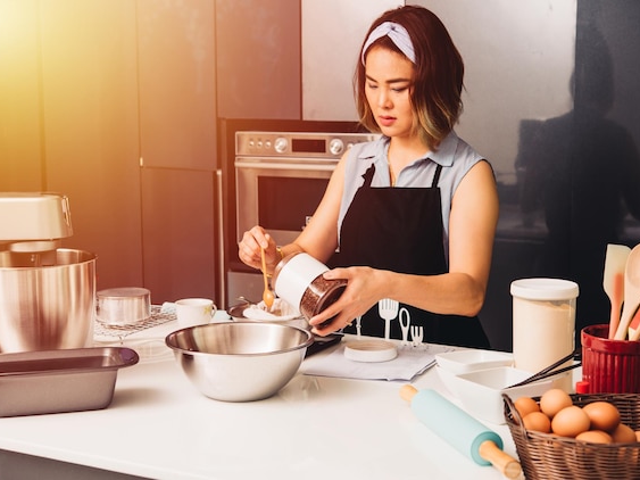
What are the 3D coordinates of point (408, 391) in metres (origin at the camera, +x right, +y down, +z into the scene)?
(0.15, 0.26, 1.47)

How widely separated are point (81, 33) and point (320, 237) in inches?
70.4

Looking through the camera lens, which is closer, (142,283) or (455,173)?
(455,173)

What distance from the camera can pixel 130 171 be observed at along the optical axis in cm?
370

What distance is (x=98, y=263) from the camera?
3.83 m

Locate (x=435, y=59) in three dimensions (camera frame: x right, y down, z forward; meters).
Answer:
(0.29, -0.45, 2.20)

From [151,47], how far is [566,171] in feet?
5.78

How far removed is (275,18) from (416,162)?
1.28 m

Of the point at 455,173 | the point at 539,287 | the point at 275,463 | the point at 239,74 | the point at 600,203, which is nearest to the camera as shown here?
the point at 275,463

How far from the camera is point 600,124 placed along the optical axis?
2.78 meters

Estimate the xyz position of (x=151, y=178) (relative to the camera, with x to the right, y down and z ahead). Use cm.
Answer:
(-70, -26, 365)

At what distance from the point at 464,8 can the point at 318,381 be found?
5.66 ft

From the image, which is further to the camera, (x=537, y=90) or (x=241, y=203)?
(x=241, y=203)

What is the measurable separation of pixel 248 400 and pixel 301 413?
4.3 inches

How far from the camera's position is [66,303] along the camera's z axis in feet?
5.57

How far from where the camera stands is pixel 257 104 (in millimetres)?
3432

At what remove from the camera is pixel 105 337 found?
1961mm

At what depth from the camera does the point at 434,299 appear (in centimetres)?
194

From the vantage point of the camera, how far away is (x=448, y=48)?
2.25 meters

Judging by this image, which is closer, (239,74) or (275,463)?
(275,463)

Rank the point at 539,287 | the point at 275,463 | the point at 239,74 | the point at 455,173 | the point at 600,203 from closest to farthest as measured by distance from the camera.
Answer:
1. the point at 275,463
2. the point at 539,287
3. the point at 455,173
4. the point at 600,203
5. the point at 239,74

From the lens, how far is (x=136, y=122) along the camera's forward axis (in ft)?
12.0

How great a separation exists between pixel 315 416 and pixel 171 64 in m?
2.42
